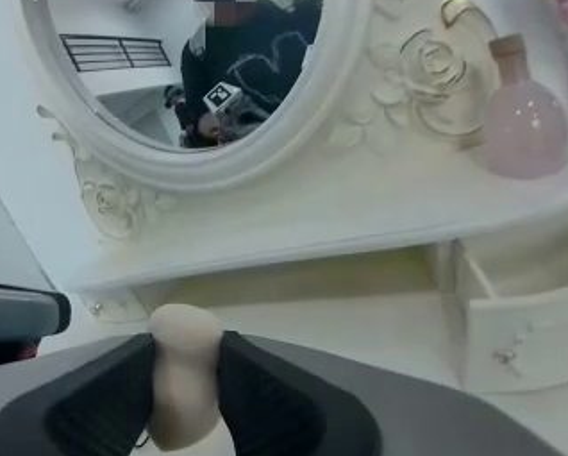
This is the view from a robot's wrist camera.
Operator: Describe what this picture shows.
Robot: A gripper holds a small beige object in front of an ornate white dressing table with a mirror, drawers and a pink bottle.
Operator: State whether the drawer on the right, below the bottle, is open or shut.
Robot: It is open.
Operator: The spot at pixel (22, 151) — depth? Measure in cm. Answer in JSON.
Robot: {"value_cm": 43.5}
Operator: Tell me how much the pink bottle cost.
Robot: The photo doesn't show what the bottle cost.
